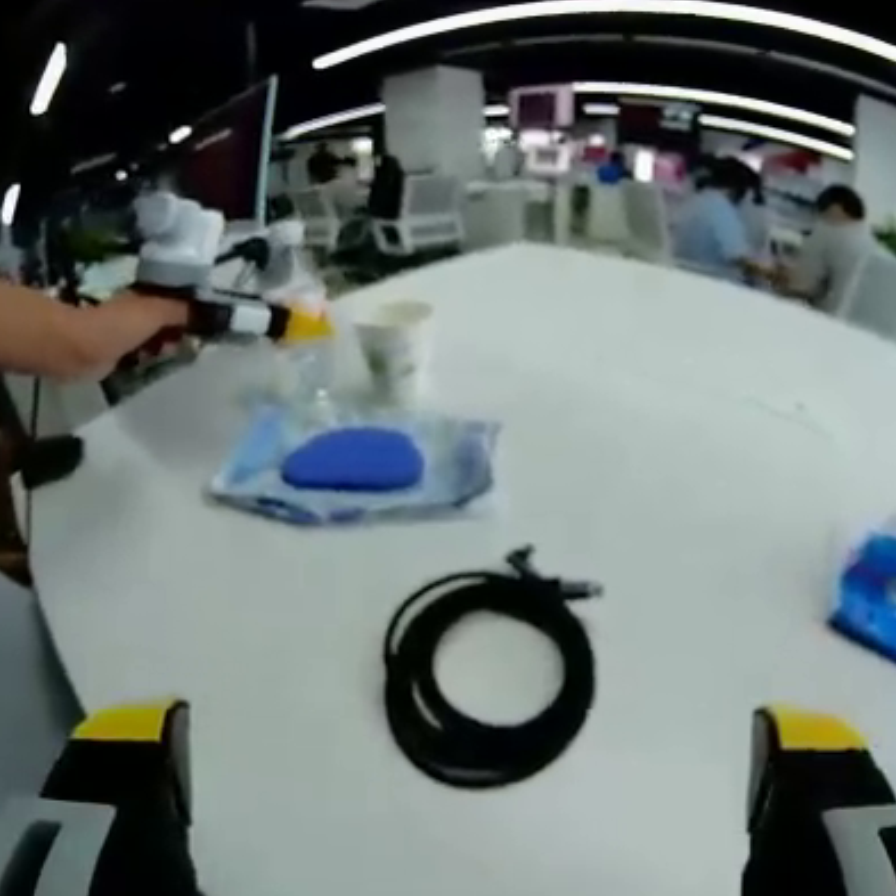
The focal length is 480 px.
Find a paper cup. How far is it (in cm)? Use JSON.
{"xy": [391, 331], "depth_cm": 38.5}
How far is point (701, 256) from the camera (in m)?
1.82
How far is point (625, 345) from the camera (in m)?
0.54
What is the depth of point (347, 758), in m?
0.19
